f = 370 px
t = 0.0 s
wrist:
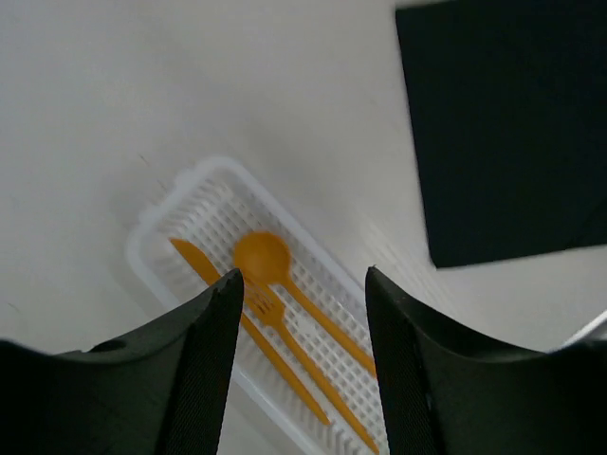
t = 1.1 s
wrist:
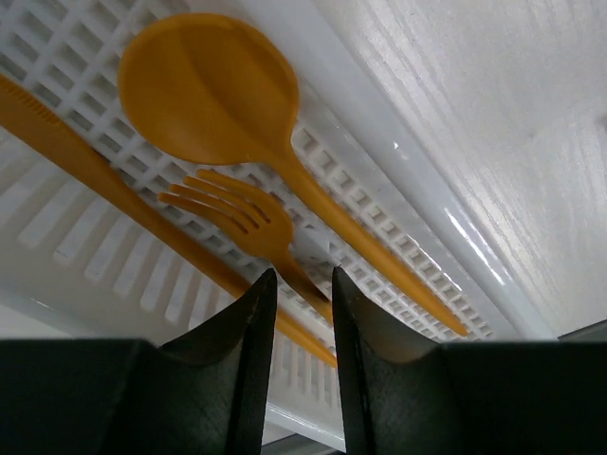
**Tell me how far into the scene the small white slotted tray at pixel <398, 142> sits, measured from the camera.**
That's 4.6in.

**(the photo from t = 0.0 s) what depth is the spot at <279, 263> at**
That's 11.0in.

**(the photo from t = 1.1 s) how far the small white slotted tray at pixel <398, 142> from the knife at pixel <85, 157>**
3.7in

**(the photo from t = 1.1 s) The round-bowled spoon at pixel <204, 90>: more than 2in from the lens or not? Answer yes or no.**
yes

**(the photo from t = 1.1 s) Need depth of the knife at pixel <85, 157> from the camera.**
4.1in.

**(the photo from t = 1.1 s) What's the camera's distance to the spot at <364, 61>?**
I'd estimate 4.0in.

